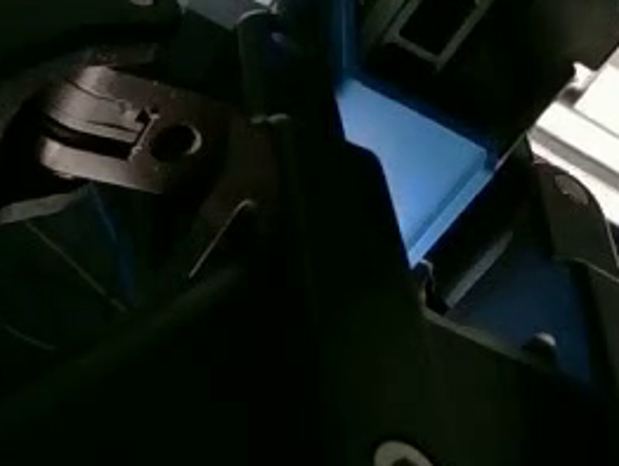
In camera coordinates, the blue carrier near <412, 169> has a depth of 13.0 centimetres.
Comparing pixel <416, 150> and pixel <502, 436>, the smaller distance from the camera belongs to pixel <502, 436>.
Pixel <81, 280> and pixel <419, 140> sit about 152.2 centimetres from each other.
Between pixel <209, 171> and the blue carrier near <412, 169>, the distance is 3.1 centimetres.
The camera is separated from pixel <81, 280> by 159.3 centimetres.
